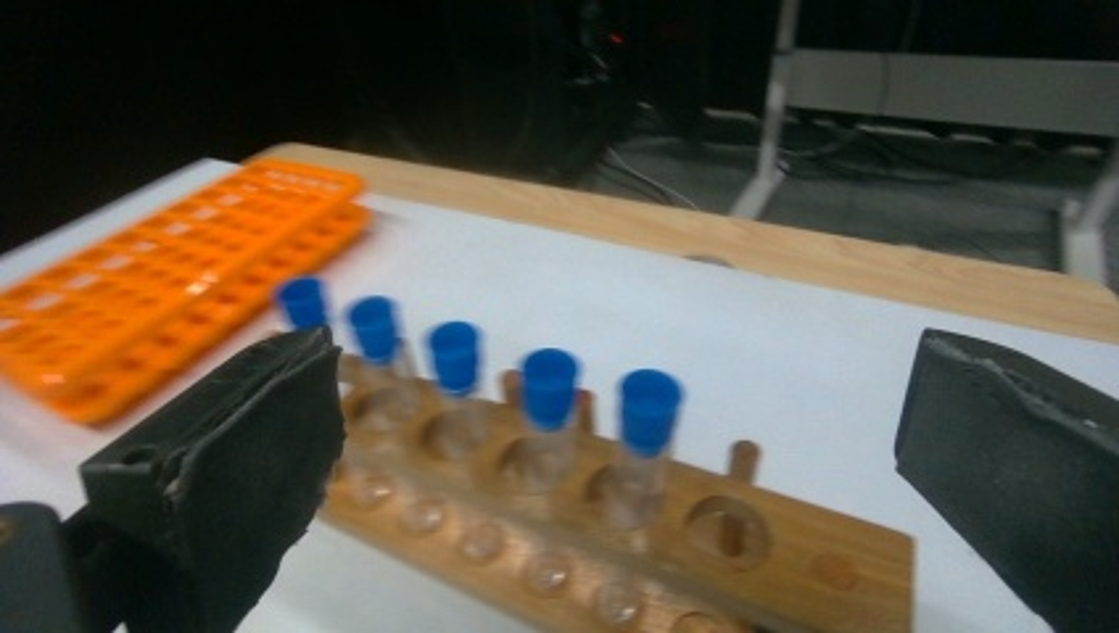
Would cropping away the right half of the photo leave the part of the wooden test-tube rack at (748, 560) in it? No.
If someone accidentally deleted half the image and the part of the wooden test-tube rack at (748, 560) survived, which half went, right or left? Left.
